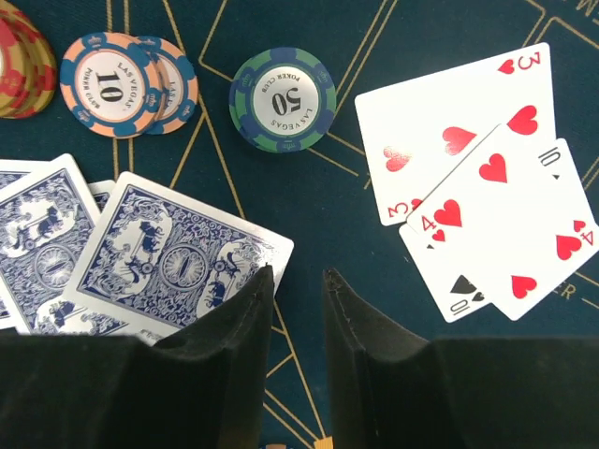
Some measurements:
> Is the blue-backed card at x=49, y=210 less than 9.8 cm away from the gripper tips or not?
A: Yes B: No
B
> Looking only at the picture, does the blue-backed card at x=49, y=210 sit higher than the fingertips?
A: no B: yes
B
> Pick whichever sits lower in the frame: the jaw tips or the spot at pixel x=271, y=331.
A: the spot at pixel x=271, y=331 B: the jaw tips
A
